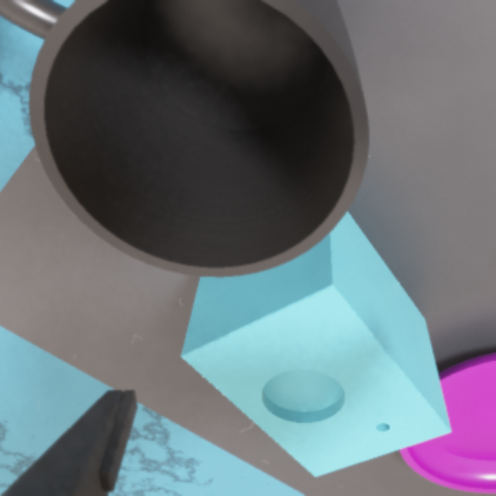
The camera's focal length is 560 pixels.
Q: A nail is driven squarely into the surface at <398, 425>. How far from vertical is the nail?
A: 0°
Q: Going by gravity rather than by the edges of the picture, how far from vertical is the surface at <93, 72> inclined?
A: 1°
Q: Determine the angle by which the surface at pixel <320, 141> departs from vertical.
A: 2°
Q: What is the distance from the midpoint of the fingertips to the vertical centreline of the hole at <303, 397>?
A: 8.5 cm
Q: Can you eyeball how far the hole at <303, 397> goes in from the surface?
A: 0.6 cm
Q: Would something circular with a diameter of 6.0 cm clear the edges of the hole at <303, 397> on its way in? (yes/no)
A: No
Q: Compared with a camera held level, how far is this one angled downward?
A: 53°
